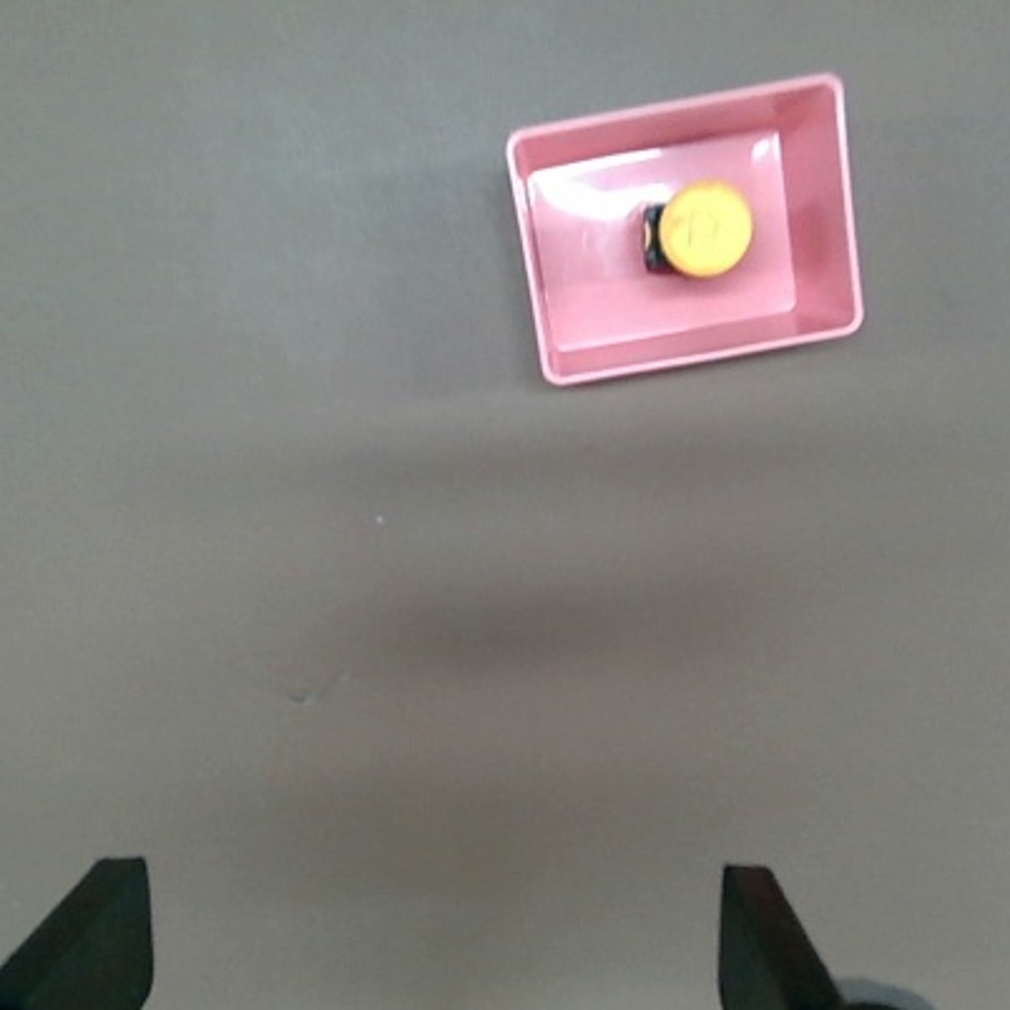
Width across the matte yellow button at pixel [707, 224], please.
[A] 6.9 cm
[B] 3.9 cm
[B]
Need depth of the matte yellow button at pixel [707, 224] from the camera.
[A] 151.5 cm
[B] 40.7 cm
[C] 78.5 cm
[B]
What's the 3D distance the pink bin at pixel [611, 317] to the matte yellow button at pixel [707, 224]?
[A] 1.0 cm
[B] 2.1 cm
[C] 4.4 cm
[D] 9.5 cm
[D]
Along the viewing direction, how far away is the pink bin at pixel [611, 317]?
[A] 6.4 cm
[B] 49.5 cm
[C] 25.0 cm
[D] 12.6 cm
[B]
